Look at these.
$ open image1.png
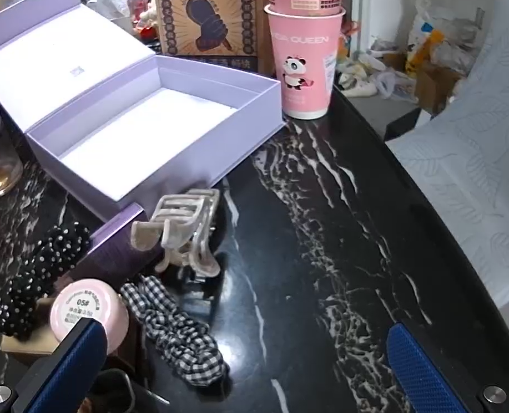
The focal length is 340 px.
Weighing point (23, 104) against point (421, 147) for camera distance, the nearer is point (23, 104).
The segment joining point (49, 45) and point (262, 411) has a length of 55.0 centimetres.
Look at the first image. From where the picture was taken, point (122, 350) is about 19.7 centimetres away.
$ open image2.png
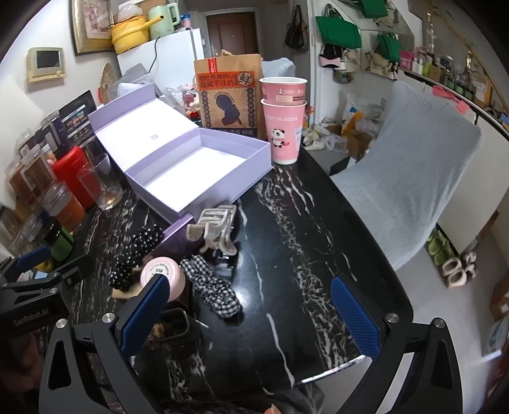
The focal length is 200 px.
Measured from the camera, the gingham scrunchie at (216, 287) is 21.6 centimetres away.
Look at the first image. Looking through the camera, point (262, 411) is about 19.1 centimetres away.
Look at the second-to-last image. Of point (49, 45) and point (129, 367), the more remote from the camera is point (49, 45).
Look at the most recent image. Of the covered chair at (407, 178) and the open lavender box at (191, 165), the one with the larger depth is the covered chair.
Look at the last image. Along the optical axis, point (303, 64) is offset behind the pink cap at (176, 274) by 153.9 centimetres.
